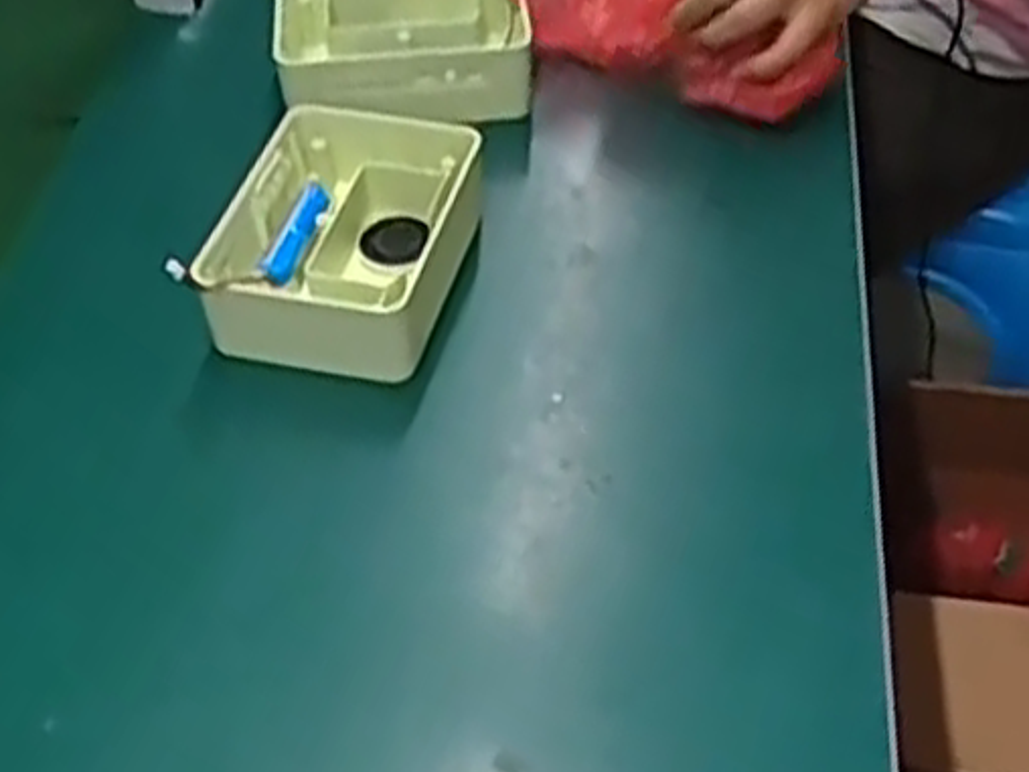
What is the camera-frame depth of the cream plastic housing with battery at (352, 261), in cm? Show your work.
Opposite edges: (202, 243), (472, 243)
Physical size across the line of sight ≈ 13.6 cm
Size in pixels = 472 - 202 = 270 px
Focal length ≈ 1450 px
Distance = focal length × physical size / size in pixels = 1450 × 13.6 / 270 = 73.0 cm
